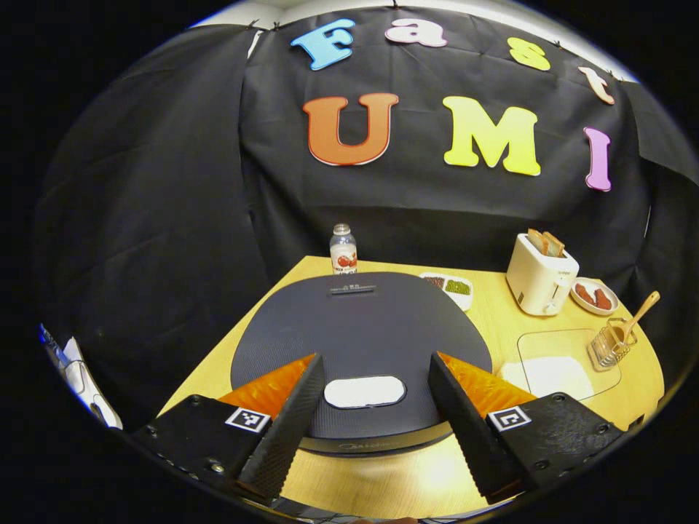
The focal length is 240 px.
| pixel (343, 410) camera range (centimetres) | 12.1 |
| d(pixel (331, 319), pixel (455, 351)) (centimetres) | 11.9 |
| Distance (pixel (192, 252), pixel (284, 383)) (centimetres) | 75.8 |
